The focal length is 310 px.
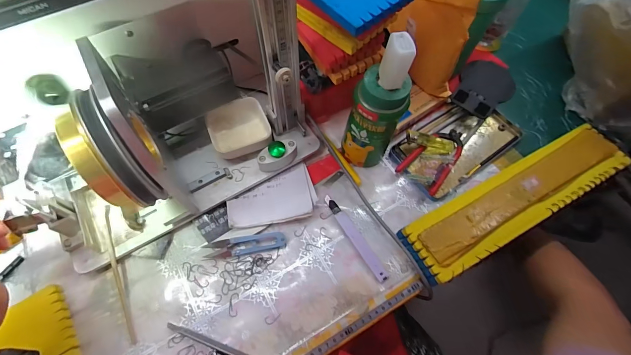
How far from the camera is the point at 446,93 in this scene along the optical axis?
0.49 meters

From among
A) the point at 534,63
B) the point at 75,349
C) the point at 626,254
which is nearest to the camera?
the point at 75,349

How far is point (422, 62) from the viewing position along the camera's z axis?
0.46 metres

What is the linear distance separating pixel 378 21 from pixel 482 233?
0.28 meters

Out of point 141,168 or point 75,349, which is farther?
point 75,349

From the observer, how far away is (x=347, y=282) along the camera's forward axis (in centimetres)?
38.9

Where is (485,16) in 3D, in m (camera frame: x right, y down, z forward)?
(0.242, -0.230, 0.442)

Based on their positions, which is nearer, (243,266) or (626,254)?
(243,266)

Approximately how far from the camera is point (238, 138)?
1.450 ft

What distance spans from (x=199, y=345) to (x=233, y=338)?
1.53 inches

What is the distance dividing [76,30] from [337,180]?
33.8cm

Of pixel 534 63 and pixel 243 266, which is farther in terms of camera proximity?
pixel 534 63

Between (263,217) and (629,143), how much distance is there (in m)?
0.55

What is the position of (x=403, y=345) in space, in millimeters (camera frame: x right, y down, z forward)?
(133, 253, 467)

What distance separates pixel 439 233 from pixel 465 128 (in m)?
0.20

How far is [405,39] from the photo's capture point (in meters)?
0.30

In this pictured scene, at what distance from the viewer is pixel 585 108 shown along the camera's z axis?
472 mm

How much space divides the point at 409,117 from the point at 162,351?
44.8cm

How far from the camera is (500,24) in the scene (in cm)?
51.5

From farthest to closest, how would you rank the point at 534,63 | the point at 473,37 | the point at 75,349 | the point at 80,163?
the point at 534,63 > the point at 473,37 > the point at 75,349 > the point at 80,163

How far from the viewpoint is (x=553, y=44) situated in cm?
55.7

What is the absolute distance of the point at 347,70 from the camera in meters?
0.38

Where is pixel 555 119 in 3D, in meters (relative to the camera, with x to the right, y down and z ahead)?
(0.373, -0.090, 0.482)
